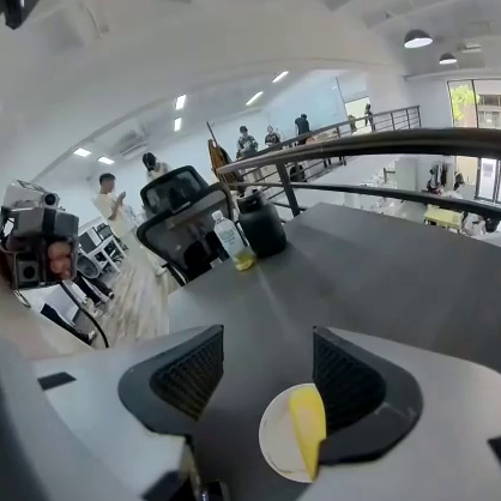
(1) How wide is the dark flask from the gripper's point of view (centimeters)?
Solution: 12.3
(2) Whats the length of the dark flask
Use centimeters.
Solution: 20.6
